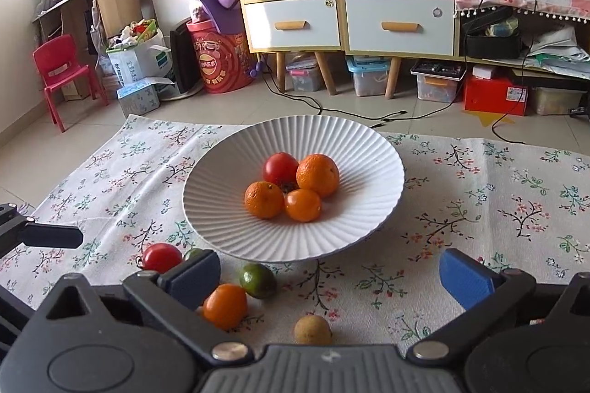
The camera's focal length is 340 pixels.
Towing the small tan round fruit at [310, 330] and the orange fruit at [318, 174] away from the lens together, is the orange fruit at [318, 174] the trailing one? Answer: no
Scanning this photo from bottom to top, which do you reach first, the orange fruit at [318, 174] or the small tan round fruit at [310, 330]? Answer: the small tan round fruit
